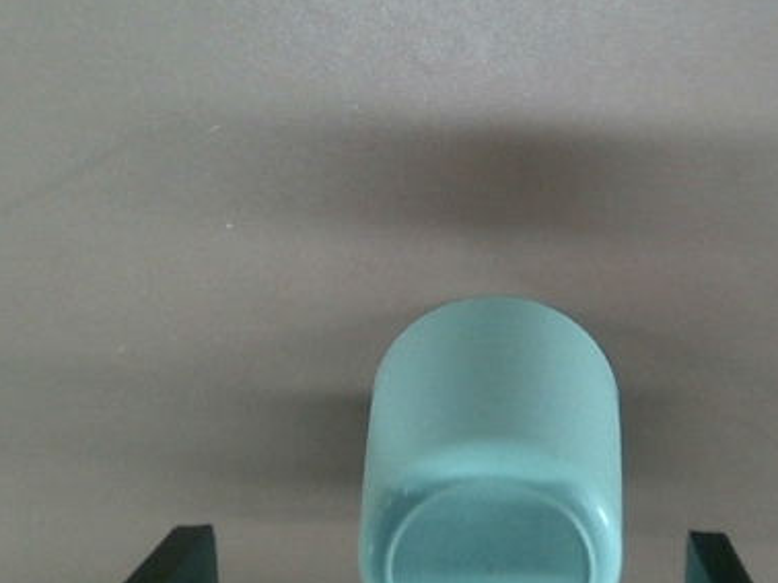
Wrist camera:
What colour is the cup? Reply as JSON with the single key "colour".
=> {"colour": "teal"}
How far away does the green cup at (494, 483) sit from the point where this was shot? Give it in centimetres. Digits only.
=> 16.4
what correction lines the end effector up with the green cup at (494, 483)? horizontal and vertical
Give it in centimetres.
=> 0.7 right / 1.4 up
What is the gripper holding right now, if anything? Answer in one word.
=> Nothing
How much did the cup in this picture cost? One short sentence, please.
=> I can't tell the cup's price from a photo.
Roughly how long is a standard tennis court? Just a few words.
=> About 24 metres
